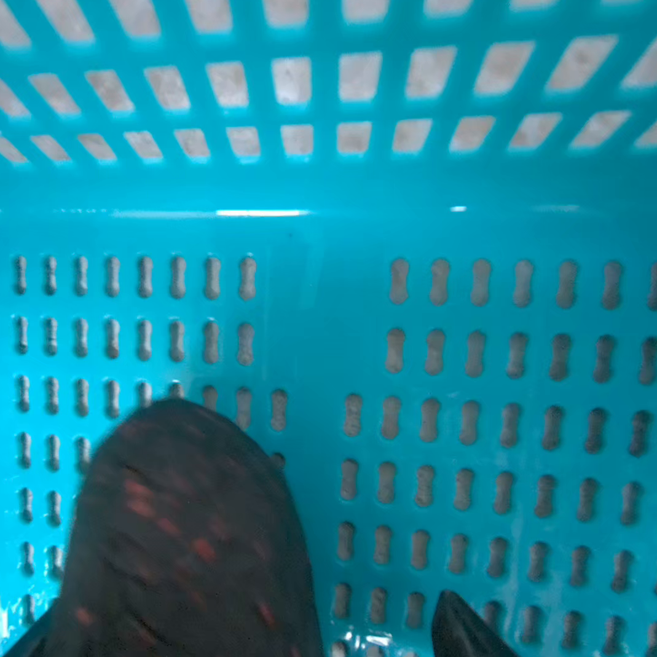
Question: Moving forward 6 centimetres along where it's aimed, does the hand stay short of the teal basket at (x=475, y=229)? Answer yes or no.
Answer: No.

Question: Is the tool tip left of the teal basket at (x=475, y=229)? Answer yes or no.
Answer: Yes.

